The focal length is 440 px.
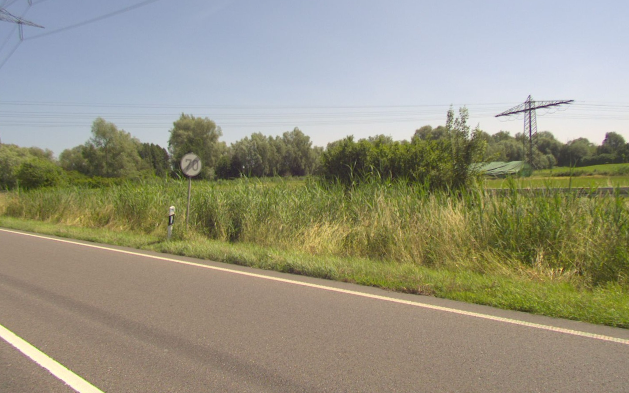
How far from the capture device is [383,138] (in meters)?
19.1

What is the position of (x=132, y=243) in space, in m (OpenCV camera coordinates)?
(-4.82, 1.21, 11.49)

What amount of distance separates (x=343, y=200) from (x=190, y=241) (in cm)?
396

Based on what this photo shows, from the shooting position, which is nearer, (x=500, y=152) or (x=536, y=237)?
(x=536, y=237)

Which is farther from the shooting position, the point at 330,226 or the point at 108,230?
the point at 108,230

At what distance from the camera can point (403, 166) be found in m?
17.3

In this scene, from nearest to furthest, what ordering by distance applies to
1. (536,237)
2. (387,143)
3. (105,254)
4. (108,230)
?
1. (536,237)
2. (105,254)
3. (108,230)
4. (387,143)

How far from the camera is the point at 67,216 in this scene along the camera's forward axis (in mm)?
18716

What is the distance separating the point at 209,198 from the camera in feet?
47.9

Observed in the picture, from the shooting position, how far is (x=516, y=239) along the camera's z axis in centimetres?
811

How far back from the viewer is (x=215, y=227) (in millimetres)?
13763

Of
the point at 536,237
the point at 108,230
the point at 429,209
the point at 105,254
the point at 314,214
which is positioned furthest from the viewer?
the point at 108,230

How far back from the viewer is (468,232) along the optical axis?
26.7 ft

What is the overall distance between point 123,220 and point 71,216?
413 centimetres

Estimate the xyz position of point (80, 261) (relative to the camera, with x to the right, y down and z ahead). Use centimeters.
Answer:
(-508, 136, 938)

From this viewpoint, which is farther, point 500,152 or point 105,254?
point 500,152

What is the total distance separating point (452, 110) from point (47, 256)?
1374 cm

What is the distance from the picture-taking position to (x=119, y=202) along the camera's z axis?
15824 millimetres

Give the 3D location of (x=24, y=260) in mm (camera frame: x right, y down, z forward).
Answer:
(-6286, 1358, 9314)

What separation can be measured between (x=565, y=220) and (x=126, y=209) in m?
14.6

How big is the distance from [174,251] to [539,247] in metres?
7.47

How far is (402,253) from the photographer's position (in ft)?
28.9

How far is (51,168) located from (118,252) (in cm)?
3974
